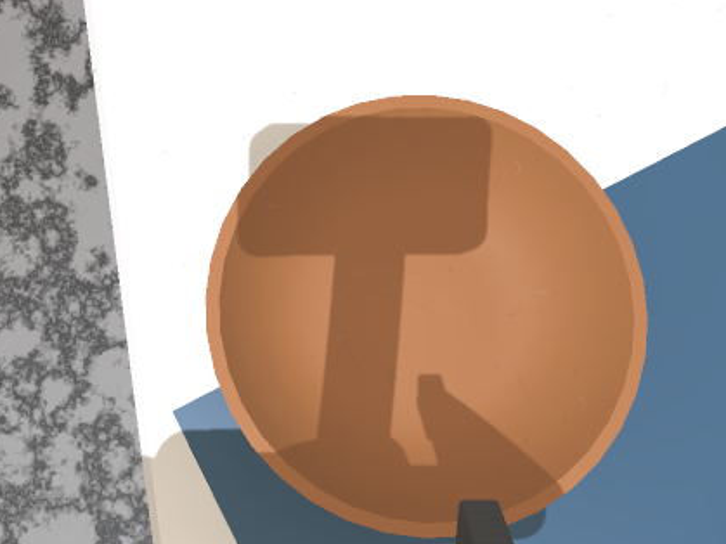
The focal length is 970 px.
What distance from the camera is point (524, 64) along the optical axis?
25.2 centimetres

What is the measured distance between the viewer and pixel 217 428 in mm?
226

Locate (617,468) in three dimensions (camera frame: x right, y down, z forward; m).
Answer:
(0.060, 0.046, 0.239)

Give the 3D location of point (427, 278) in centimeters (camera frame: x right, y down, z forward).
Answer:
(1.5, 0.1, 23.5)

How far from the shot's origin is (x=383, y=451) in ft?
0.734

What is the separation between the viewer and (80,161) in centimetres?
94.6

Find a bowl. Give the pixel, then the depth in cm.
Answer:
(425, 314), 23.3 cm

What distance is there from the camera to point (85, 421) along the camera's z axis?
909 mm

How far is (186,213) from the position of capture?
0.234 m

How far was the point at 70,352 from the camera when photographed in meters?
0.916

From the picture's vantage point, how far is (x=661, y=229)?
0.249m
